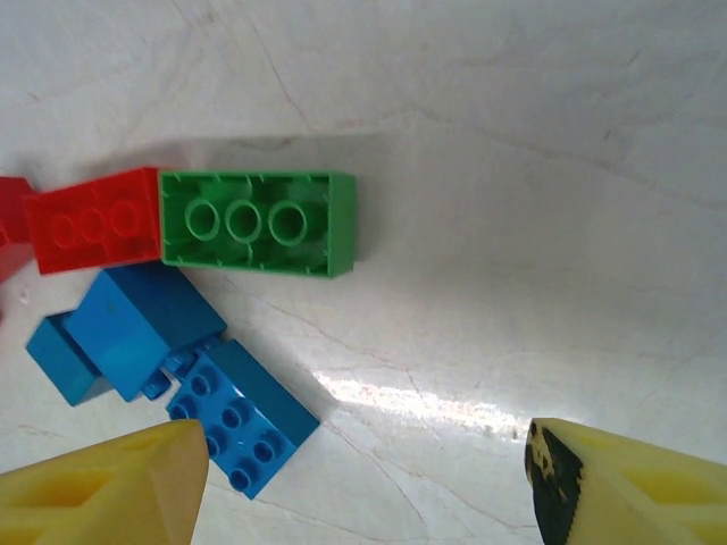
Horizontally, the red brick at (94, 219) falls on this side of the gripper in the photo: left
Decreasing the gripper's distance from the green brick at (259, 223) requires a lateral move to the left.
